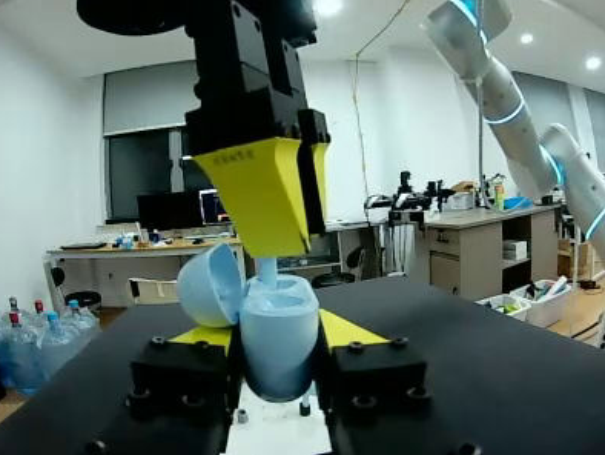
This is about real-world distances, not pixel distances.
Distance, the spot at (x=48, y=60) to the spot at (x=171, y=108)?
1.36 m
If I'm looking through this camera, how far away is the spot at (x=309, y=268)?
2.72 m
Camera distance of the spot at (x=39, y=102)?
1.88 m
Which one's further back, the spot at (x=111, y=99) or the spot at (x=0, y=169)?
the spot at (x=111, y=99)
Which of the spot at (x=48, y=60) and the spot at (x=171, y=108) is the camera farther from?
the spot at (x=171, y=108)
